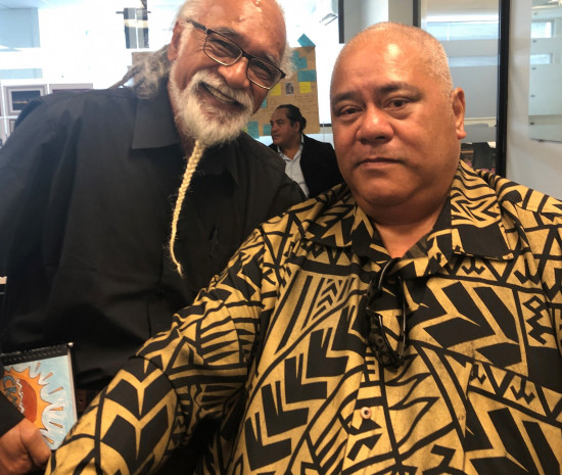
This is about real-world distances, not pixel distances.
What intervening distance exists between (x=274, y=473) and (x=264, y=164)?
35.8 inches

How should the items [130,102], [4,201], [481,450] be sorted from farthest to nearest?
1. [130,102]
2. [4,201]
3. [481,450]

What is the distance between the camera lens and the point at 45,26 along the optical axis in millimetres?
3051

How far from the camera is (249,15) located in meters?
1.44

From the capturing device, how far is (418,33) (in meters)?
1.23

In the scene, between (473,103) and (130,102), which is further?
(473,103)

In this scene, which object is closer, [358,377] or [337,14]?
[358,377]

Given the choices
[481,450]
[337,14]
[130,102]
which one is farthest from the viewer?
[337,14]

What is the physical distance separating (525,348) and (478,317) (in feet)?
0.32

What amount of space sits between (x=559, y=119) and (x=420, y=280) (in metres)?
1.98

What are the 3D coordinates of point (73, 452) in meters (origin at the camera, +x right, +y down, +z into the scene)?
(-0.38, 0.39, 1.01)

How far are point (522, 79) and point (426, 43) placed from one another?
2.12 m

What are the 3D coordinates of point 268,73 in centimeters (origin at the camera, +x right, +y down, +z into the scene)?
(-4, -45, 151)

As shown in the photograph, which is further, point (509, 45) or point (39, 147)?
point (509, 45)

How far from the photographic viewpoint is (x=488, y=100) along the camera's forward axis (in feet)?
10.5

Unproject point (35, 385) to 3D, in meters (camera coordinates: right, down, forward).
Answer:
(-0.58, 0.35, 1.28)

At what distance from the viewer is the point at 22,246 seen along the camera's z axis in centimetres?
142

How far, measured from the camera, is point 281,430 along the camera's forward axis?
1089 mm

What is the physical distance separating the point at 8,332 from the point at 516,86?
284 cm

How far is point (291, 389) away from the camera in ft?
3.64

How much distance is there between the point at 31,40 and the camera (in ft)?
9.98

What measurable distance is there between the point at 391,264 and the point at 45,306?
905 mm

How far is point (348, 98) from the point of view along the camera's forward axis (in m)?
1.20
